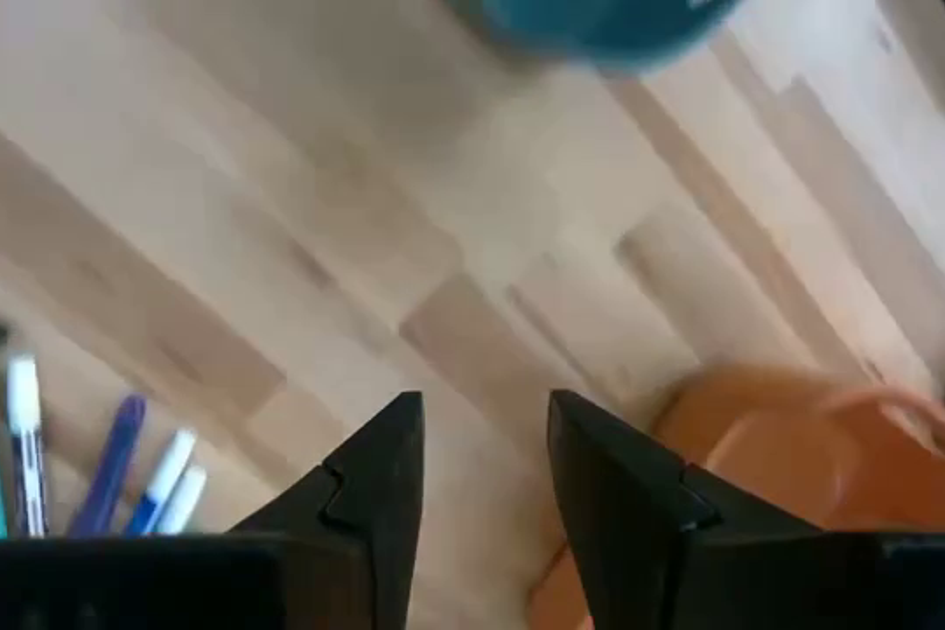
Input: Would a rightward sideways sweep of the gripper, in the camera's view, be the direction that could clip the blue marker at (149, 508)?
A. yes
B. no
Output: B
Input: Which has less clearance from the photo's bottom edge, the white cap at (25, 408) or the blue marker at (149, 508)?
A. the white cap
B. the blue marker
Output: B
